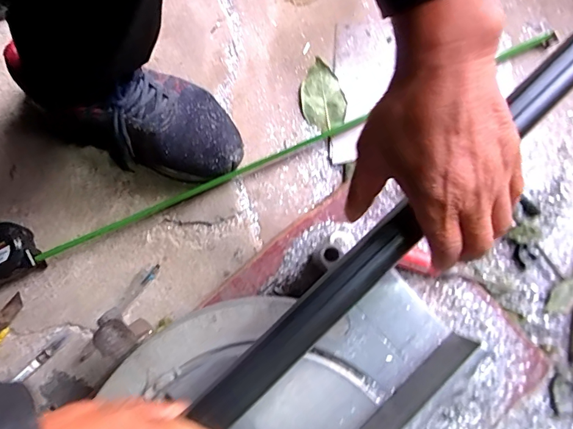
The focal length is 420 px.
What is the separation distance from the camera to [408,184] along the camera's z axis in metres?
0.29

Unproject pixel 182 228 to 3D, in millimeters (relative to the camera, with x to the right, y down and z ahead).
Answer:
(-128, 17, 521)

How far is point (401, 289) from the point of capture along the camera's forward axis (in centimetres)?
41.2

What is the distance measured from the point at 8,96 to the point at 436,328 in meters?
0.59

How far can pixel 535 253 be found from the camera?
1.662ft

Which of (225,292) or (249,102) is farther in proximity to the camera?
(249,102)

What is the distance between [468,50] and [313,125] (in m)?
0.30

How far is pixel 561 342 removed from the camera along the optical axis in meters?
0.49

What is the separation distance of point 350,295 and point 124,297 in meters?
0.29

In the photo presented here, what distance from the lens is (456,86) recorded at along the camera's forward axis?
0.26 m

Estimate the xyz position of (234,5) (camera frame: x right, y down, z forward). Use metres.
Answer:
(-0.070, -0.285, 0.575)

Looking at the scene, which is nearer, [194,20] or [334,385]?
[334,385]

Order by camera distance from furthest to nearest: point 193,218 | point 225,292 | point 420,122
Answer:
point 193,218
point 225,292
point 420,122

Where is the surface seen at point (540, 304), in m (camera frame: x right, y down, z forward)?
(0.305, 0.109, 0.500)

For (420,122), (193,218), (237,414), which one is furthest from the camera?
(193,218)

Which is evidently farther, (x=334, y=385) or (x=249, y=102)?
(x=249, y=102)

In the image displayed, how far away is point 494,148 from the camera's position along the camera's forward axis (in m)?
0.28

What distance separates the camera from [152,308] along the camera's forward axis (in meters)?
0.50

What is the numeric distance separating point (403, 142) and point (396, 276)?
178mm

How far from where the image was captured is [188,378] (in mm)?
396

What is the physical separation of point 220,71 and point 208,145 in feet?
0.41

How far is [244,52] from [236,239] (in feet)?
0.82

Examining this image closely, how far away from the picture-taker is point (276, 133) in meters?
0.54
